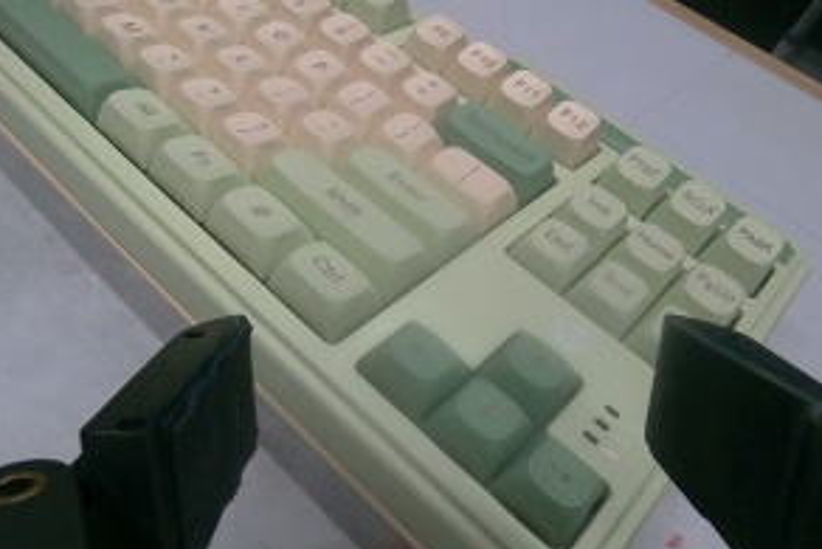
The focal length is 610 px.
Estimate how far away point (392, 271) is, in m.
0.146
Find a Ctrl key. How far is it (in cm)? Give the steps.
Position in the image: (319, 285)
Edges: (289, 253), (359, 323)
Apparent size = sqrt((359 - 289)^2 + (323 - 253)^2) = 99 px
True size ≈ 2.3 cm
Distance = focal length * true size / apparent size = 610 * 2.3 / 99 = 14.2 cm
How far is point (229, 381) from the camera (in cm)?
8.6
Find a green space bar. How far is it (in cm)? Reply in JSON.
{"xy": [38, 32], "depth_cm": 17.1}
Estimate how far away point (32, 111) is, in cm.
16.4
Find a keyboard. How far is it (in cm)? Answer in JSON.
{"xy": [358, 187], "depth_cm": 16.4}
